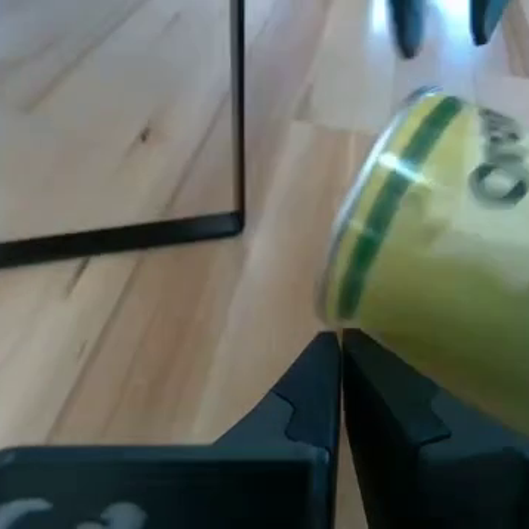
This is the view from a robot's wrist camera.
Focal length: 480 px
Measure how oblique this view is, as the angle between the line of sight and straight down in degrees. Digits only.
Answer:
41
